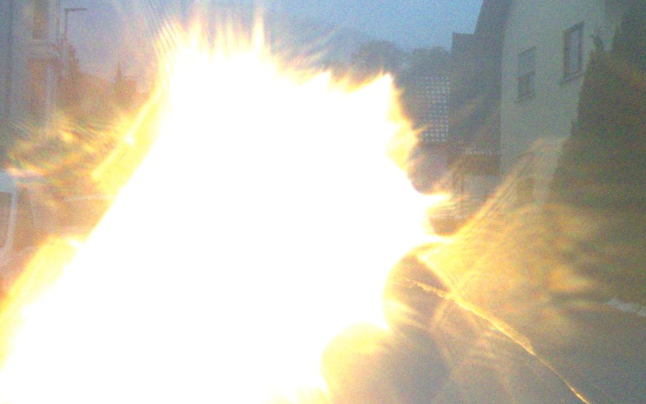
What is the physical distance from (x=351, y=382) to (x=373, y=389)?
1337mm

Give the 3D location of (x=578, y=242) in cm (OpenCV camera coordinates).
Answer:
(449, 71, 3734)

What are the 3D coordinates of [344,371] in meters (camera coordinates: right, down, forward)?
(0.19, 1.46, 18.53)

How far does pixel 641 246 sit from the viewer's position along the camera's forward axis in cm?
2930

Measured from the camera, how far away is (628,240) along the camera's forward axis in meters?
31.7

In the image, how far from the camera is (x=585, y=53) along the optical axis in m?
54.5

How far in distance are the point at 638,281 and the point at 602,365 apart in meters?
10.9

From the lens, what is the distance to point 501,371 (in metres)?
18.5

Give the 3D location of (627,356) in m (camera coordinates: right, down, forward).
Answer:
(2.82, 1.42, 19.71)

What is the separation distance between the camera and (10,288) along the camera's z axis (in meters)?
18.3

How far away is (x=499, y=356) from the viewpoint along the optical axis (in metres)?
19.7

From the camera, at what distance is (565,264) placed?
39.4 metres

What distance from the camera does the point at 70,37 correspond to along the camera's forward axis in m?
62.2

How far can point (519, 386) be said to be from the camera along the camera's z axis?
17.0 metres
